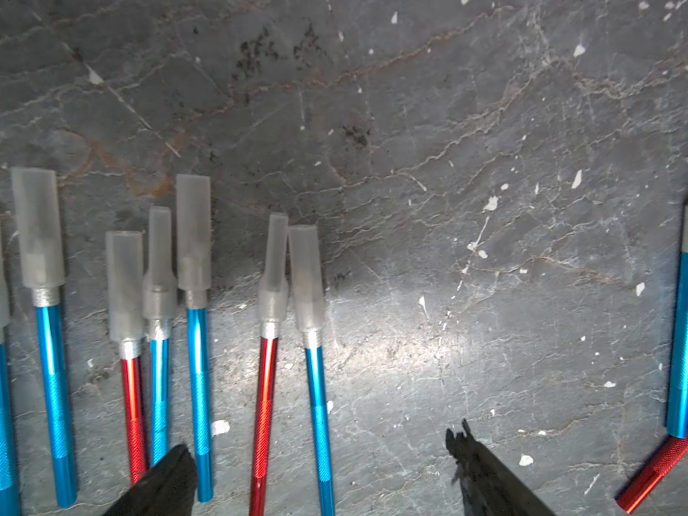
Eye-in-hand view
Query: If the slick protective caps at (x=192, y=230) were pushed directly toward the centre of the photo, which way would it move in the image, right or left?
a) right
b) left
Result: a
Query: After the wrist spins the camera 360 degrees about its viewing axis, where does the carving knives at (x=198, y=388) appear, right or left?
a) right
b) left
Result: b
